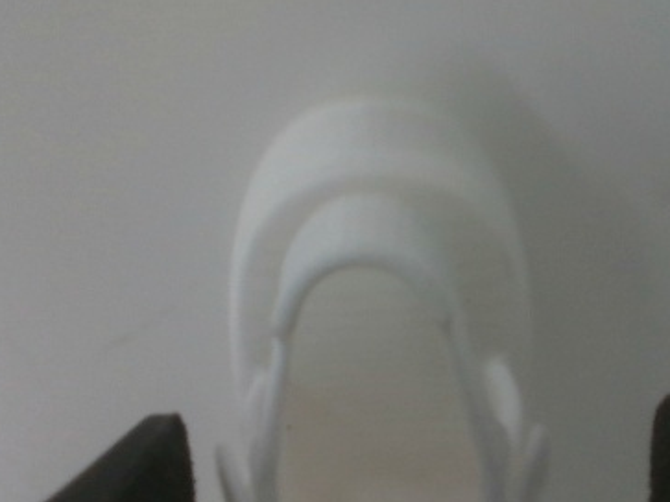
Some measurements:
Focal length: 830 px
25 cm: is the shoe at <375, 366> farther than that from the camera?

no

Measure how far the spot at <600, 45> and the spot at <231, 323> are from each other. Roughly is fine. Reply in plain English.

Approximately 9 cm.

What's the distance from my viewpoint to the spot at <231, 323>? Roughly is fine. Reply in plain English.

Maybe 16 cm.

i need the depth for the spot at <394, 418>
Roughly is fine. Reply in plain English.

Looks like 17 cm.

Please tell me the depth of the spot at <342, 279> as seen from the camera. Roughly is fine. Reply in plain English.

The spot at <342, 279> sits about 16 cm away.

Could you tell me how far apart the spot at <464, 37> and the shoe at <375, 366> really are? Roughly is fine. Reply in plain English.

Straight line: 6 cm.

